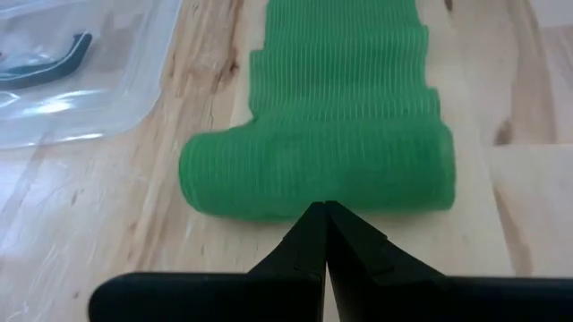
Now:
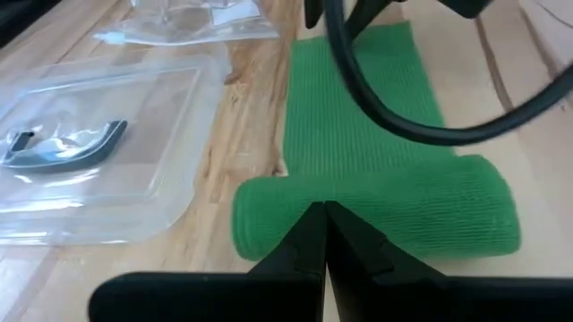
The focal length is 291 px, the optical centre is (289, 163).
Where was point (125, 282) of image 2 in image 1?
on the gripper
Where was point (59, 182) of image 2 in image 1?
[33, 94]
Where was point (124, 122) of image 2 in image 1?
[89, 35]
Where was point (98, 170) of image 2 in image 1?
[68, 80]
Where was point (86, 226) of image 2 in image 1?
[64, 127]
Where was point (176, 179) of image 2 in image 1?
[143, 81]
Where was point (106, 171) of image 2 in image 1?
[77, 80]
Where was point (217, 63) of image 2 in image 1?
out of view
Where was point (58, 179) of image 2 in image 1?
[31, 91]
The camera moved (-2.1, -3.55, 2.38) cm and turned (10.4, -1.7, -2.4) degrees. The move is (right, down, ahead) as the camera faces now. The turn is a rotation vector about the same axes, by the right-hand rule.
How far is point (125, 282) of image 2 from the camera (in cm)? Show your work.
In image 1: it moves with the camera, so can't triangulate
Depth ≈ 3.5 cm
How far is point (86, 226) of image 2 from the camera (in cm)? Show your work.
In image 1: (64, 127)
Lens distortion: small
With the camera's turn undone = (64, 127) rotated by (-10.4, 1.7, 2.4) degrees = (80, 171)
Shift in y = 171 - 226 = -55 px
Pixels from centre = 171 - 163 = 8 px
Depth = (focal length × move down - pixels from centre × move ahead) / shift = (291 × (-3.55) - 8 × 2.38) / (-55) = (-1033.05 - 19.04) / (-55) = -1052.09 / (-55) = 19.1 cm
